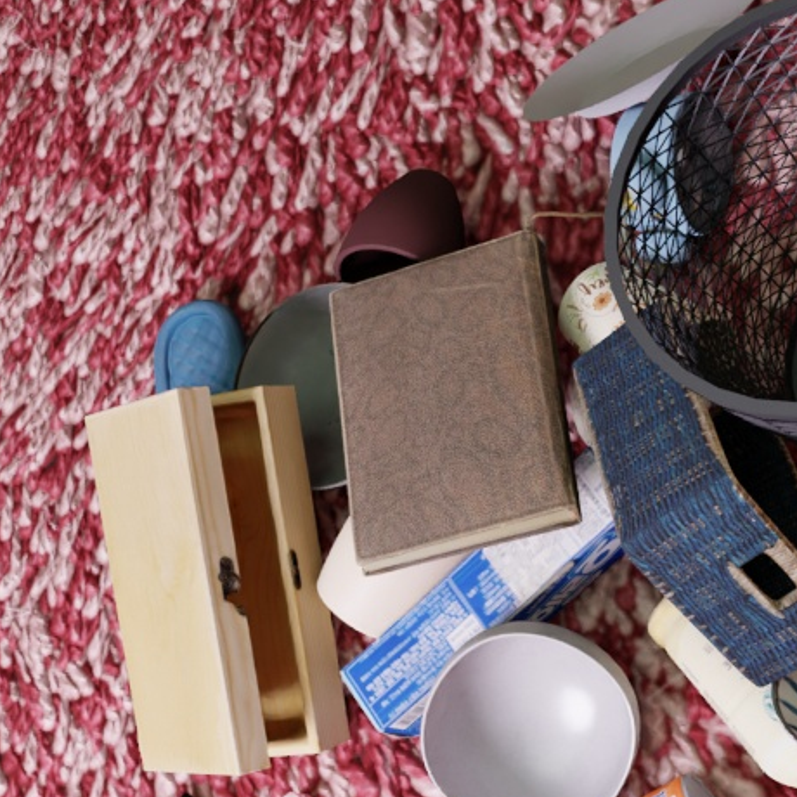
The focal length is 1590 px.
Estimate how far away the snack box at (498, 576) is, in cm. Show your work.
Opposite edges: (363, 712), (608, 494)
Actual span ~ 21.3 cm
Span in the image = sqrt((608 - 363)**2 + (712 - 494)**2) = 328 px
Distance = focal length * actual span / span in the image = 1590 * 21.3 / 328 = 103.3 cm
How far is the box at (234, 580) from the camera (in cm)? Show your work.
Opposite edges: (182, 388), (249, 773)
Actual span ~ 26.1 cm
Span in the image = sqrt((249 - 182)**2 + (773 - 388)**2) = 391 px
Distance = focal length * actual span / span in the image = 1590 * 26.1 / 391 = 106.1 cm
